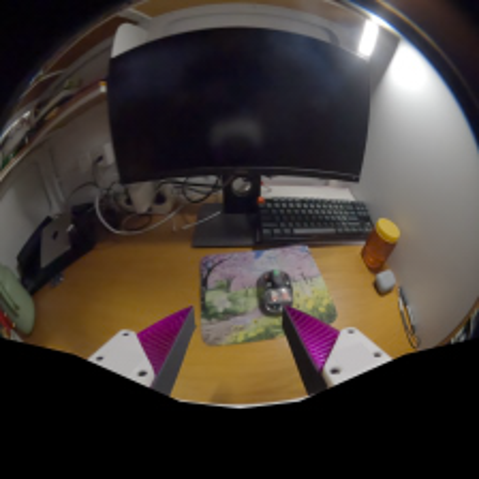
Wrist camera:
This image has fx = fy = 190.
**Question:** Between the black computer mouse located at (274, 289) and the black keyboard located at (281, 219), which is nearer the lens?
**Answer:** the black computer mouse

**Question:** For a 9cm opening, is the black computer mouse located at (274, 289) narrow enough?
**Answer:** yes

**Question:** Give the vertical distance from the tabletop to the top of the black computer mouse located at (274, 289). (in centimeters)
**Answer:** 3.6cm

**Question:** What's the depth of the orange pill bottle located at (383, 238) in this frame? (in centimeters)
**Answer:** 34.5cm

